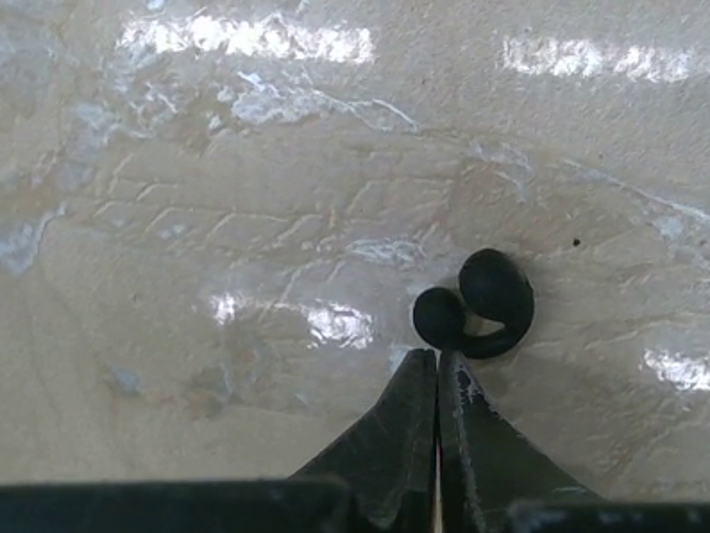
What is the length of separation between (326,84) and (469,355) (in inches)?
2.74

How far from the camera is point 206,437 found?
0.186 meters

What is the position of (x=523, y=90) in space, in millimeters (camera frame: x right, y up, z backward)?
(37, 38, -150)

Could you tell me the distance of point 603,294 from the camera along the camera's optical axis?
0.151 metres

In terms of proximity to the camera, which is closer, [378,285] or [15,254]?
[378,285]

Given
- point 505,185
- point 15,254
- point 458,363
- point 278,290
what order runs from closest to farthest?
point 458,363 < point 505,185 < point 278,290 < point 15,254

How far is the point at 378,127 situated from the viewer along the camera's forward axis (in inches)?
6.34

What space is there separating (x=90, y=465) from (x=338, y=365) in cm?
7.8

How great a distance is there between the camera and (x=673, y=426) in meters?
0.150

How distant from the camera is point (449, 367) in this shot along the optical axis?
12.9 centimetres

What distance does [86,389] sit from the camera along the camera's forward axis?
7.68 inches

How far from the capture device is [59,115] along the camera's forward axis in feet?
0.609

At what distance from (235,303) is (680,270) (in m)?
0.105

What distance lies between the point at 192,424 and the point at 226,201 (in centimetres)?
5.9

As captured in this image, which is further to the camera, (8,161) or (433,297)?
(8,161)

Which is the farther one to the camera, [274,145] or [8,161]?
[8,161]

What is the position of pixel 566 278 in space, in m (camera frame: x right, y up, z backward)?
(0.047, -0.003, -0.153)

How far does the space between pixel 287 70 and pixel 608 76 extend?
7.2cm

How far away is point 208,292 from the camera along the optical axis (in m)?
0.180

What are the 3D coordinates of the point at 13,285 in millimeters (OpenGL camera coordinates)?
(-89, -5, -197)

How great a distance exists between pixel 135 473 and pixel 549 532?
0.182 metres

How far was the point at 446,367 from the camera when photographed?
13.0 cm

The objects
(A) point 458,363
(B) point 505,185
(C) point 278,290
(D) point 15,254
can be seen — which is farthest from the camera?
(D) point 15,254
